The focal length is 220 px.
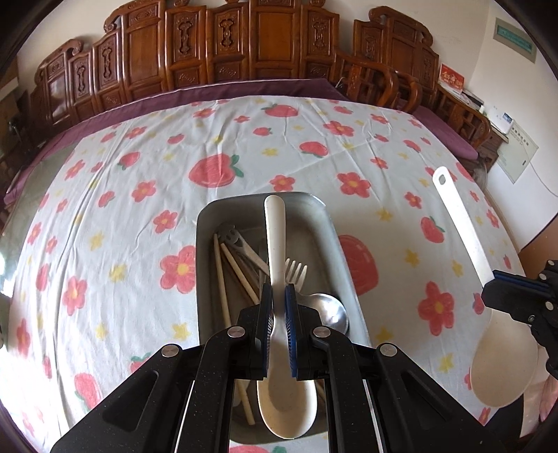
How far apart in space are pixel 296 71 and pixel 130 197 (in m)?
1.095

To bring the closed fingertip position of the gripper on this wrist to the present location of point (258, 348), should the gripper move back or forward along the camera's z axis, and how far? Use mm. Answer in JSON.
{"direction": "back", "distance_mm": 56}

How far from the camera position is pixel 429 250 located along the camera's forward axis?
0.250 m

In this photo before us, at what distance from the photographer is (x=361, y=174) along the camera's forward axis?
1.053ft

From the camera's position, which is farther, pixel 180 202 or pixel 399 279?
pixel 180 202

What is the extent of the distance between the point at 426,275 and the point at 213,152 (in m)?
0.370

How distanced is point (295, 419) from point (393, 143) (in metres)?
0.511

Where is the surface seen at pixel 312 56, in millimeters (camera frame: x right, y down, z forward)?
(179, -969, 836)

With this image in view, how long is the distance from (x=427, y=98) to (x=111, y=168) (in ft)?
5.760

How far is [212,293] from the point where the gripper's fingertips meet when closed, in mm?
93

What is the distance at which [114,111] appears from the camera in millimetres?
737

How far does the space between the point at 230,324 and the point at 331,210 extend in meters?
0.185

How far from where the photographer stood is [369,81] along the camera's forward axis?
643 millimetres

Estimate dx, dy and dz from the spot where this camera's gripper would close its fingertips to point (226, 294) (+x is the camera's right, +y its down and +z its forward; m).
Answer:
(-0.051, 0.021, 0.072)

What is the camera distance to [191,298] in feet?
0.652

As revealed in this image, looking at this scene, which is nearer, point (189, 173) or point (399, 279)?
point (399, 279)

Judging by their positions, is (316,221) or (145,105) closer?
(316,221)

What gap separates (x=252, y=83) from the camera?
32.83 inches

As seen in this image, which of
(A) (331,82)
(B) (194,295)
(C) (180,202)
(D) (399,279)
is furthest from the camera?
(A) (331,82)

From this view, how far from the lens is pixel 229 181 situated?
0.954ft

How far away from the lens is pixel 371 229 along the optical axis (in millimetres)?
262

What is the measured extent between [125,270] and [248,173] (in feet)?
0.702

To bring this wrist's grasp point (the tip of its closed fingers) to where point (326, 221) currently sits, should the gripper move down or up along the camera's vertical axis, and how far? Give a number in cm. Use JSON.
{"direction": "up", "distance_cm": 5.0}

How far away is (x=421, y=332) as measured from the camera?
0.187 m

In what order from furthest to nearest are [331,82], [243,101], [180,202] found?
[331,82] > [243,101] > [180,202]

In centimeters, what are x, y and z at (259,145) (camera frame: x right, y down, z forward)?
(-3.3, -15.7, 34.3)

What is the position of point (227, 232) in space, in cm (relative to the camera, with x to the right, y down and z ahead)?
(-5.5, -0.5, 22.5)
